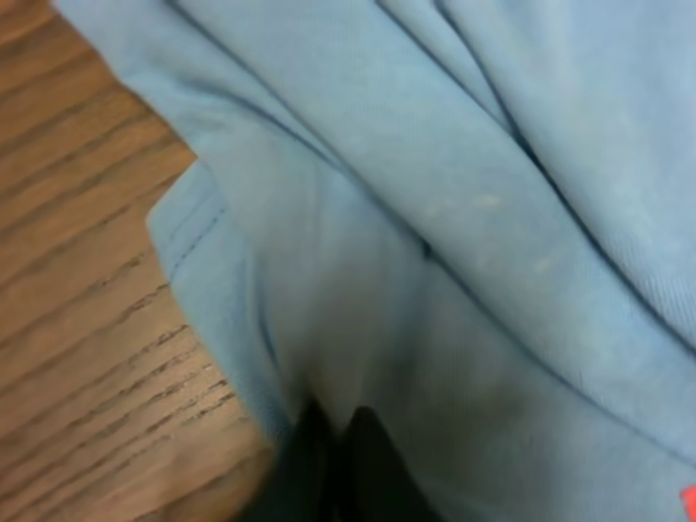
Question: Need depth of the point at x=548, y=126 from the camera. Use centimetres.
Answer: Somewhere near 10.9 centimetres.

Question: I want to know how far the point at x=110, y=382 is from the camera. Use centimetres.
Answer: Estimated at 10.4 centimetres.

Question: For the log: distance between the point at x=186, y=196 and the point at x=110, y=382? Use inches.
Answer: About 1.8 inches apart.

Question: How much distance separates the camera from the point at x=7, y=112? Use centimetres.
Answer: 11.3 centimetres.

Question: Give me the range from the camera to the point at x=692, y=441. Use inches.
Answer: Looks like 4.1 inches.

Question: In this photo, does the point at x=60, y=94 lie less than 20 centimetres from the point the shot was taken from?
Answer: yes

